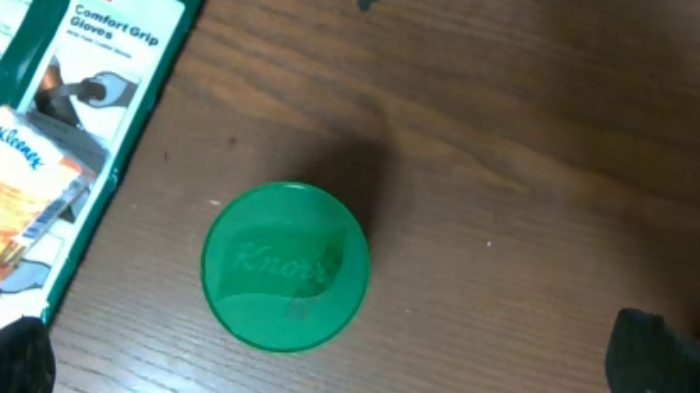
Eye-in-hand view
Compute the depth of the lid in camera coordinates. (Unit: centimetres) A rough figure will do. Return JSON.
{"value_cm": 21}
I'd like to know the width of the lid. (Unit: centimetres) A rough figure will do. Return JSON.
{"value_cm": 6}
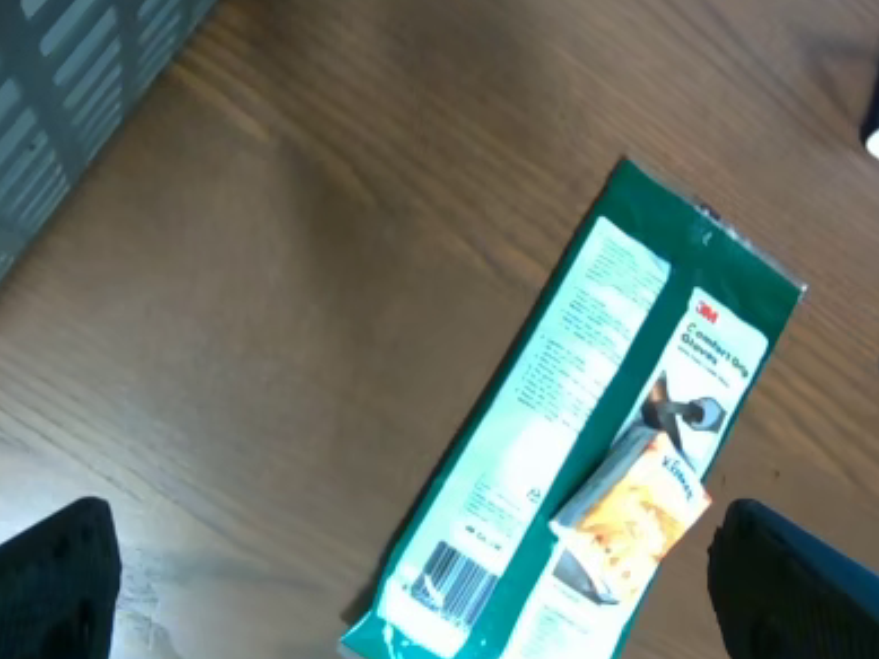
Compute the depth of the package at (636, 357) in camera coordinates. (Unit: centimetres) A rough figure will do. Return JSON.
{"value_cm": 40}
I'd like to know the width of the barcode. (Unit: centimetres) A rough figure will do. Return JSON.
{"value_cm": 4}
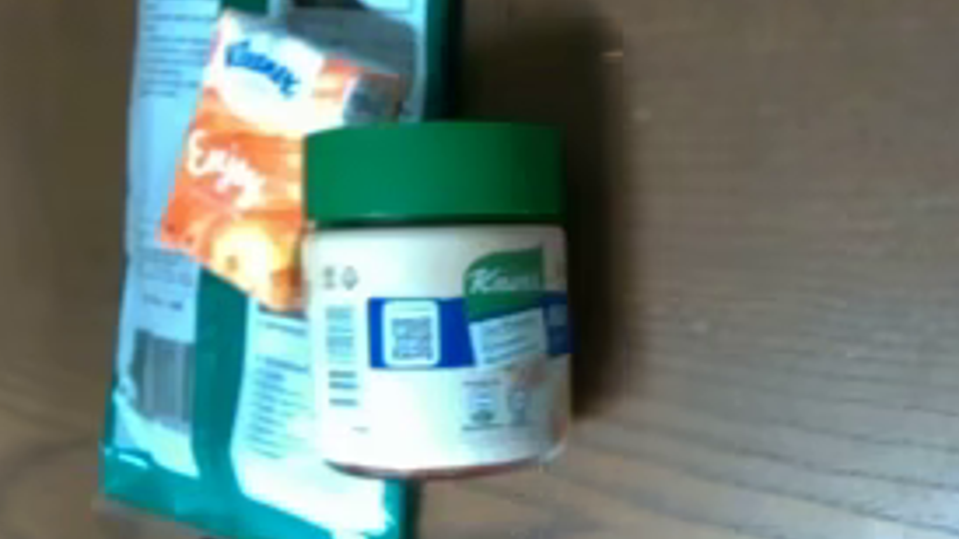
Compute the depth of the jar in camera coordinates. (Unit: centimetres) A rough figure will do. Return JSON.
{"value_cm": 26}
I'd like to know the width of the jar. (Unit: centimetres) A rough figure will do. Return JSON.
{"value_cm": 6}
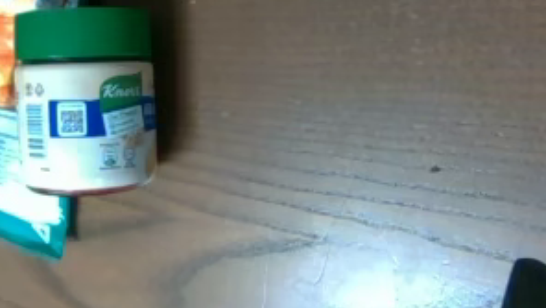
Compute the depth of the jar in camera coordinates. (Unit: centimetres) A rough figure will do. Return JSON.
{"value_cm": 26}
